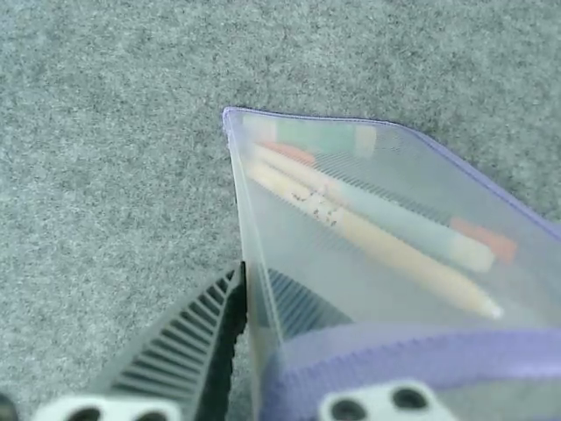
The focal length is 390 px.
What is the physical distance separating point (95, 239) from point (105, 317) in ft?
0.160

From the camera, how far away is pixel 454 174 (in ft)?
0.882

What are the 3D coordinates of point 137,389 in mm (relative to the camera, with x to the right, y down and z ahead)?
(-28, 35, 77)

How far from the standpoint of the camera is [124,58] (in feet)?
0.842

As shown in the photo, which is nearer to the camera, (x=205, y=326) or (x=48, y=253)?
(x=205, y=326)

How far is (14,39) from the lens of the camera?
0.820 ft

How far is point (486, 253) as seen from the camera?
218 mm

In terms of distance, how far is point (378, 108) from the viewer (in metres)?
0.273

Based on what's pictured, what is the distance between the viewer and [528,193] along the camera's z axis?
0.282m

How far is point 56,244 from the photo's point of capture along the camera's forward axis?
0.248 metres

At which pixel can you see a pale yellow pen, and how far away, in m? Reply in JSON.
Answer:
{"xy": [368, 241], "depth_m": 0.204}

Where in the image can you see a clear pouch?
[378, 264]

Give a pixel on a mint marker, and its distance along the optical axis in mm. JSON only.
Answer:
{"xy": [411, 224], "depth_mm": 219}

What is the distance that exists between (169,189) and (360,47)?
0.162m

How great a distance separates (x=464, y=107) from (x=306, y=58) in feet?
0.382

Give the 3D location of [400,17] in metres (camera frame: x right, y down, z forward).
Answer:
(0.084, -0.135, 0.278)

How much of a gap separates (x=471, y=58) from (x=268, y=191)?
0.184m

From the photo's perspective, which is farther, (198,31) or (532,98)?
(532,98)

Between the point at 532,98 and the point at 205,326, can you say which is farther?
the point at 532,98

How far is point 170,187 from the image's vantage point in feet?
0.841
